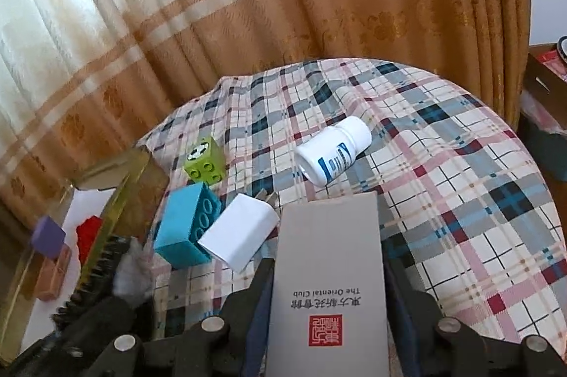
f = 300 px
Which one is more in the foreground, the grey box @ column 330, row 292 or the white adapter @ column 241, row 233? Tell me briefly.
The grey box.
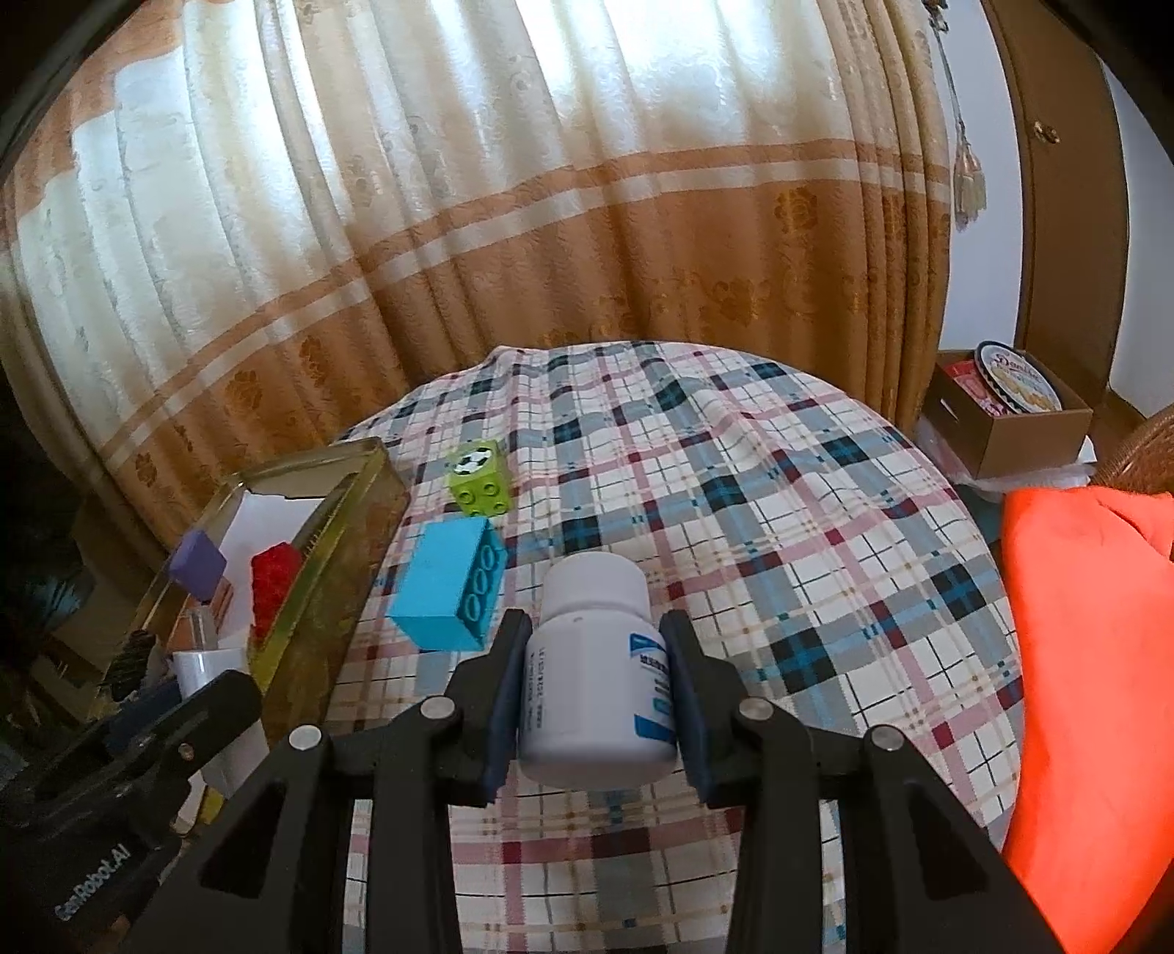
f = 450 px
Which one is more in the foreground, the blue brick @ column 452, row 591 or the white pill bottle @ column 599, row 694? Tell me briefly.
The white pill bottle.
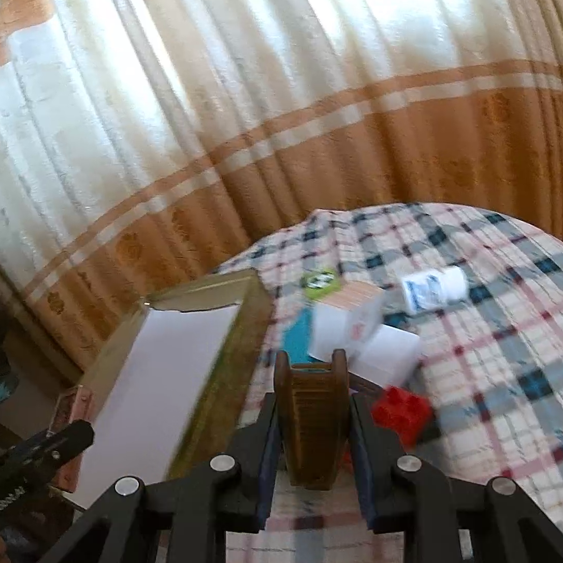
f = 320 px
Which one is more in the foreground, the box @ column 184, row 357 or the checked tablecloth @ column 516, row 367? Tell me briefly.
The checked tablecloth.
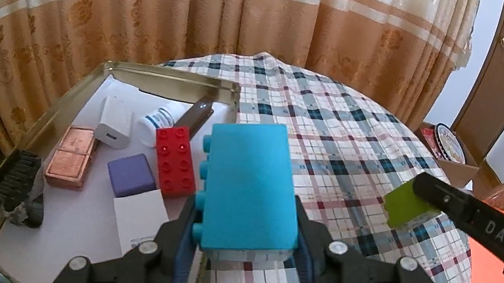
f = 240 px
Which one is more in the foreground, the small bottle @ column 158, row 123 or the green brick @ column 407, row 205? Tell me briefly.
The green brick.
